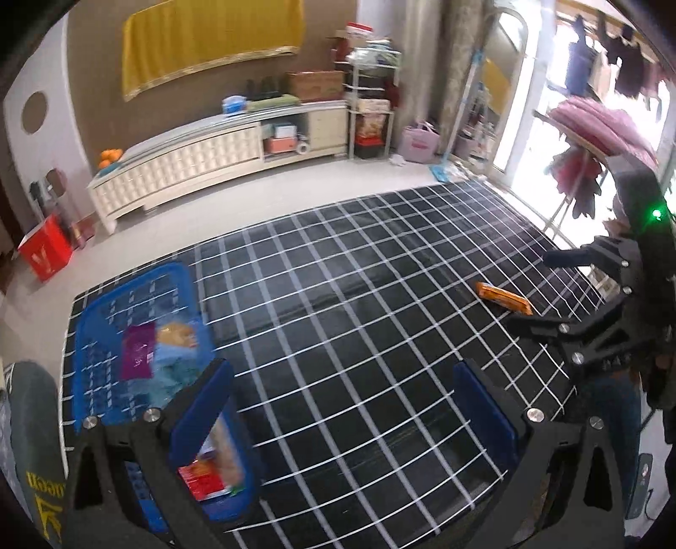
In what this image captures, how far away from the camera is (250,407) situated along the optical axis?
0.894 feet

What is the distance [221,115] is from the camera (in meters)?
1.245

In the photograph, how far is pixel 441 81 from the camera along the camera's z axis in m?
1.422

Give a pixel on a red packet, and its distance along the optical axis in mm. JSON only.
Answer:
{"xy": [202, 476], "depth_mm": 196}

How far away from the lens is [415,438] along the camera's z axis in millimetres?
255

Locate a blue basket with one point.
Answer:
(96, 331)

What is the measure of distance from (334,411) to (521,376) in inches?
10.82

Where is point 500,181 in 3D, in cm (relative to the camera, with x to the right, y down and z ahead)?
(122.7, -79.2, 162.6)

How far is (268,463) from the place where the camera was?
9.04 inches

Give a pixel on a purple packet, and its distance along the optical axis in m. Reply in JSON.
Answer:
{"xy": [137, 353], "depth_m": 0.224}

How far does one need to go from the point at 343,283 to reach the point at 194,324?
9.64 inches

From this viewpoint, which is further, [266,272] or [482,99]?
[482,99]

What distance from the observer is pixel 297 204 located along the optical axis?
1297mm

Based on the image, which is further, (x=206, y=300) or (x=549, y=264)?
(x=206, y=300)

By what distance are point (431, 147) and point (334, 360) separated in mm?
1853

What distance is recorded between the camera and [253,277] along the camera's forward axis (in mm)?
403

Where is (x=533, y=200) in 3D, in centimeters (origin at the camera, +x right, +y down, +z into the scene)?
(143.7, -62.6, 147.9)

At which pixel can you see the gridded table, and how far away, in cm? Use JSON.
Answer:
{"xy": [338, 262], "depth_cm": 43.1}

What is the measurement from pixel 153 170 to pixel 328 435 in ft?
5.231

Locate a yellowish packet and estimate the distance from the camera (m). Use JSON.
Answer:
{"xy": [177, 336], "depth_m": 0.249}

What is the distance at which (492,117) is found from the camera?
1.944 meters

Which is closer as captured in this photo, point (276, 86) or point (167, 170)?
point (167, 170)
